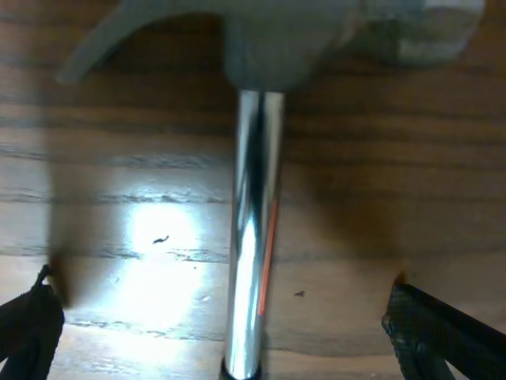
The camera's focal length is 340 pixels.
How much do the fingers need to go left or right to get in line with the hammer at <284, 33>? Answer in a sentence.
It comes to 1.0 centimeters right.
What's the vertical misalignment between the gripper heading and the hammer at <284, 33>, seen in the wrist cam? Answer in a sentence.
Nudge it 7.1 centimeters up.
